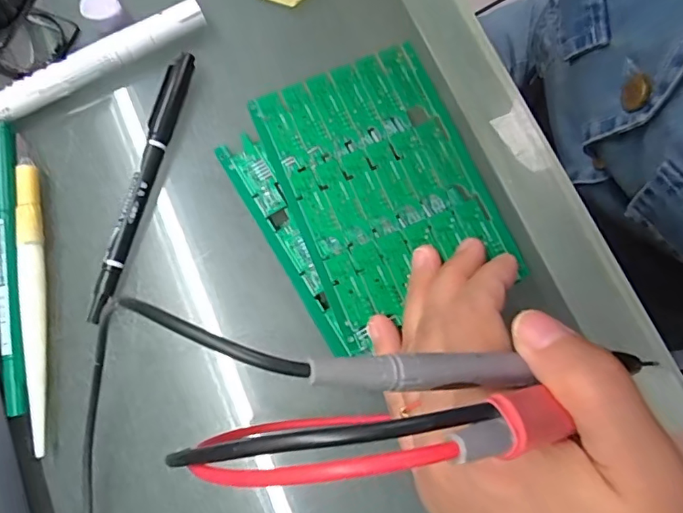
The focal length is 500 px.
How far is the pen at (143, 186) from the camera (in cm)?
24.4
